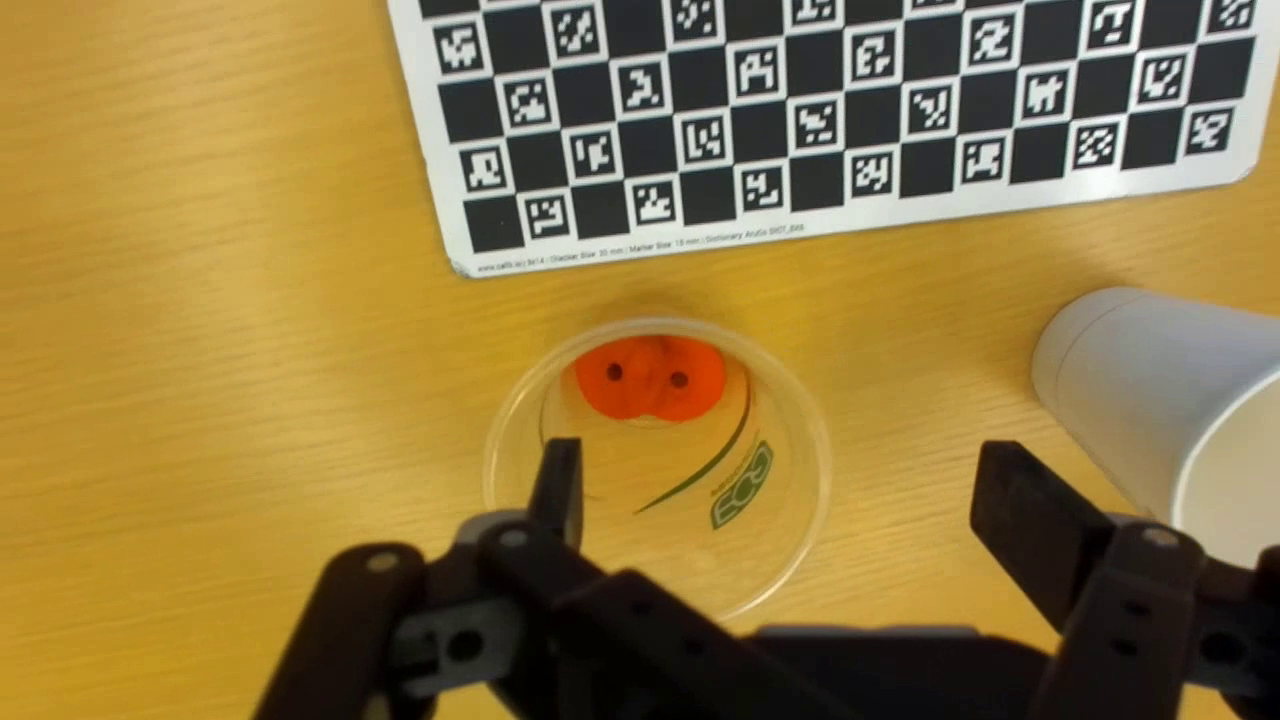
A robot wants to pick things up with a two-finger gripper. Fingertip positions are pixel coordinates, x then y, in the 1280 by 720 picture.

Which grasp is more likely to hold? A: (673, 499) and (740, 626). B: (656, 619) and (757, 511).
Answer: A

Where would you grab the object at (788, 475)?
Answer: [[648, 352], [652, 279]]

